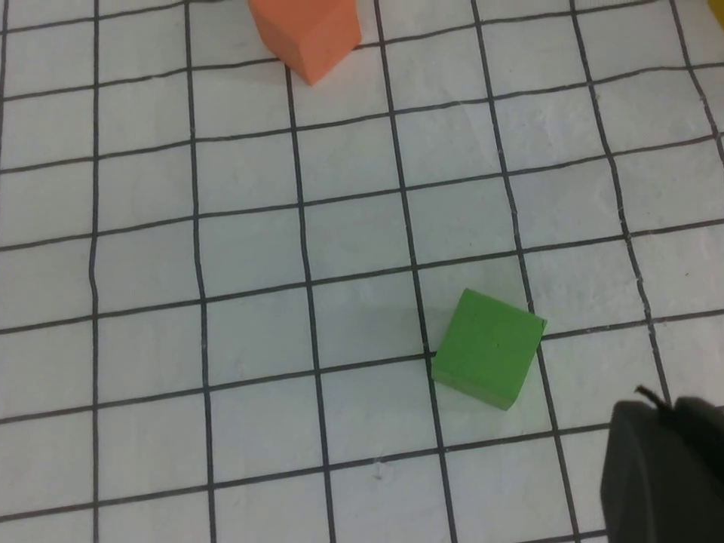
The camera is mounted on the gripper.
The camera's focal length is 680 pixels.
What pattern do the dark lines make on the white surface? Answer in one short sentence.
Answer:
The dark lines form a grid of squares.
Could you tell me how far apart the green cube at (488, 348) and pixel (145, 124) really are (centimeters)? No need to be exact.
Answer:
~20 centimeters.
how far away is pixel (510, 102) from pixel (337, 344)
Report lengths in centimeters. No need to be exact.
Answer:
~15 centimeters.
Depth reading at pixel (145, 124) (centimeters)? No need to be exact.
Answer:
~34 centimeters.
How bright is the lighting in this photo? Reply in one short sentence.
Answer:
The lighting is somewhat dim, making the white surface look greyish.
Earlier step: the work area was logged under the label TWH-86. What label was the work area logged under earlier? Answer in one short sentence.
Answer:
The work area was logged under the label TWH-86.
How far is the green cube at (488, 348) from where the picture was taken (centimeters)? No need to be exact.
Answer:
~26 centimeters.
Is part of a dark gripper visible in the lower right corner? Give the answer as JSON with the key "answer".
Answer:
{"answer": "yes"}
